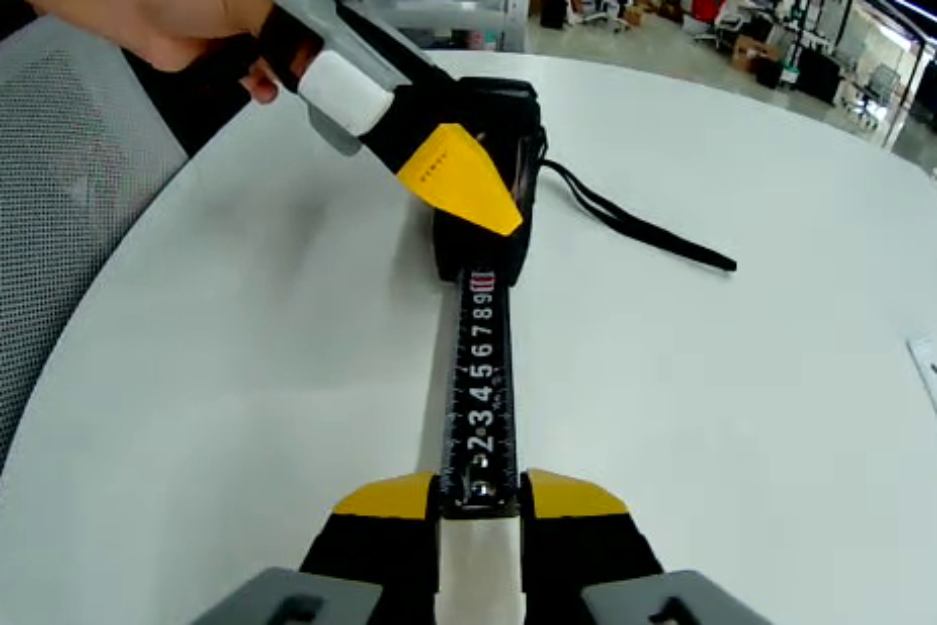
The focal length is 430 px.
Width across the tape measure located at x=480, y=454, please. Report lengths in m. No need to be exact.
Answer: 0.02
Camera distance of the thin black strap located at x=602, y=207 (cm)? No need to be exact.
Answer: 26
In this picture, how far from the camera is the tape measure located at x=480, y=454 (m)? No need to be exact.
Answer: 0.12
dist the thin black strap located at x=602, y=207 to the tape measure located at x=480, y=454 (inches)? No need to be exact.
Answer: 7
